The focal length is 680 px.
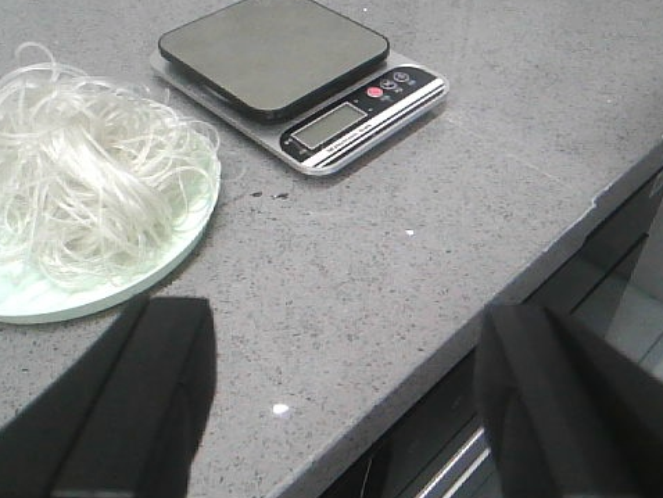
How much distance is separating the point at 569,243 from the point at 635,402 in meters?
0.369

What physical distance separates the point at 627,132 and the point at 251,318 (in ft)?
0.994

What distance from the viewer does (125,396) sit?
0.294 ft

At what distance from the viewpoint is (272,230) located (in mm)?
427

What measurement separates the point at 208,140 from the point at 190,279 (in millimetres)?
101

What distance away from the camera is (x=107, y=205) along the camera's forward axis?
37.1 centimetres

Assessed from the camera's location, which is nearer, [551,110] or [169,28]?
[551,110]

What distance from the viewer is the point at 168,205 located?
402 mm

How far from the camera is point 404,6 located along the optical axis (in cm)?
61.9

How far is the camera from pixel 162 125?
428 mm

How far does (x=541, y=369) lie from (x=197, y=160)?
36.8cm

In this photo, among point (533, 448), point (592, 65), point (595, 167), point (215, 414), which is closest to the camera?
point (533, 448)

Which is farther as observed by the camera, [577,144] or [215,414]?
[577,144]

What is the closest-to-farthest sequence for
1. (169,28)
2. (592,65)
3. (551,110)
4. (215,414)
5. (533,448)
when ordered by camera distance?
1. (533,448)
2. (215,414)
3. (551,110)
4. (592,65)
5. (169,28)

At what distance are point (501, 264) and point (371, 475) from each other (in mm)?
142

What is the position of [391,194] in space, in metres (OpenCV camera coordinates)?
(0.040, -0.036, 0.445)

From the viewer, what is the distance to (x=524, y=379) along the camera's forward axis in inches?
3.76

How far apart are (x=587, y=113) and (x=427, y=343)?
9.65 inches

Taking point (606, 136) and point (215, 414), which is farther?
point (606, 136)

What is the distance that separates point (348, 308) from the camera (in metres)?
0.385

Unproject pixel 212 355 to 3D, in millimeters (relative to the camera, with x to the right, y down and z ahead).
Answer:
(-19, 17, 115)

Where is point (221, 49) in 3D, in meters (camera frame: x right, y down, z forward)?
(-0.083, -0.151, 0.506)

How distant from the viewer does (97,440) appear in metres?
0.083
